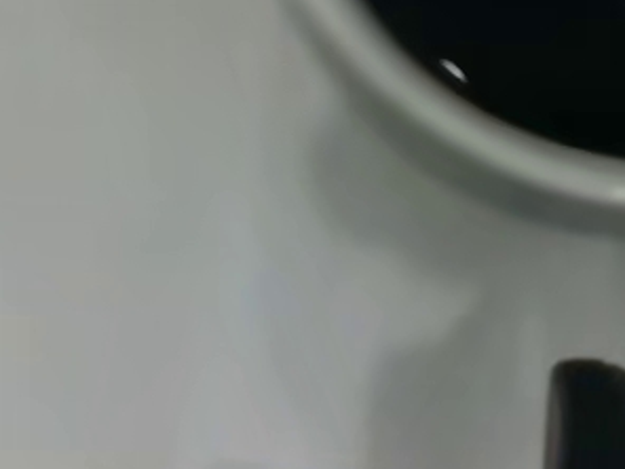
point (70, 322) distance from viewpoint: 238 millimeters
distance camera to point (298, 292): 231 millimeters
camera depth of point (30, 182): 238 millimeters
